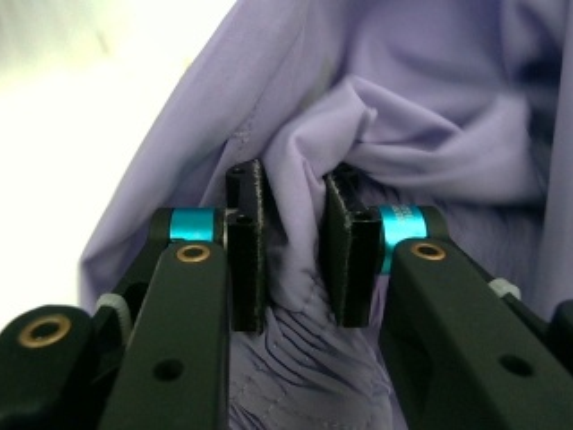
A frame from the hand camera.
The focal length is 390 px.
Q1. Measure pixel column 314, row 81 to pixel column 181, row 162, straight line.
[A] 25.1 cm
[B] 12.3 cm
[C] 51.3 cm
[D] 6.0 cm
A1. [D]

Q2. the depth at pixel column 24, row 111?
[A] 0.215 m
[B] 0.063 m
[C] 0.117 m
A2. [A]

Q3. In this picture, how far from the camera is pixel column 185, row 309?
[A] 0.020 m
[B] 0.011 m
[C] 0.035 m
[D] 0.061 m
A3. [D]

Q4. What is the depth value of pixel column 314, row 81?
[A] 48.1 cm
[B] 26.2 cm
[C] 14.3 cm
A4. [C]

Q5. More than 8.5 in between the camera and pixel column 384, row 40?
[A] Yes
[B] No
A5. [B]

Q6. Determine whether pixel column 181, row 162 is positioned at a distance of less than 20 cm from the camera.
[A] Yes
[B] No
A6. [A]

